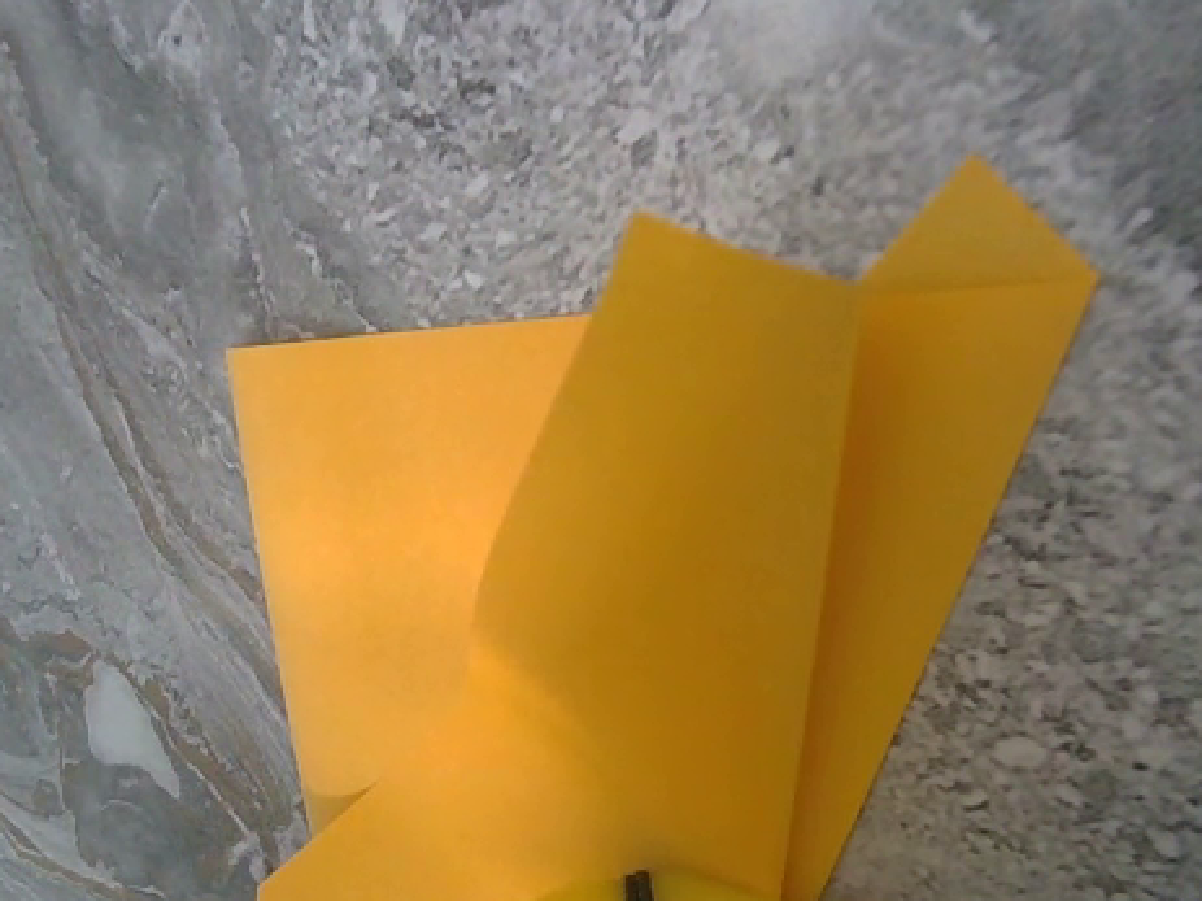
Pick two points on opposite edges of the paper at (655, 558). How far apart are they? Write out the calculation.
Actual size ≈ 4.9 cm
Edge pixels: (604, 299), (718, 875)
Apparent size = √((718 - 604)² + (875 - 299)²) = 587 px
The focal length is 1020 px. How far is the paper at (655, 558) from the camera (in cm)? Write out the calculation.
Distance = focal length · actual size / apparent size = 1020 · 4.9 / 587 = 8.5 cm
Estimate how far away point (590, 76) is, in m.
0.075
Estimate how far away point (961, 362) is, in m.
0.065
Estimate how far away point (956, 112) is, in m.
0.062
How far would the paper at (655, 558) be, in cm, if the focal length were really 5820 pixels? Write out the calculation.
Distance = focal length · actual size / apparent size = 5820 · 4.9 / 587 = 48.6 cm
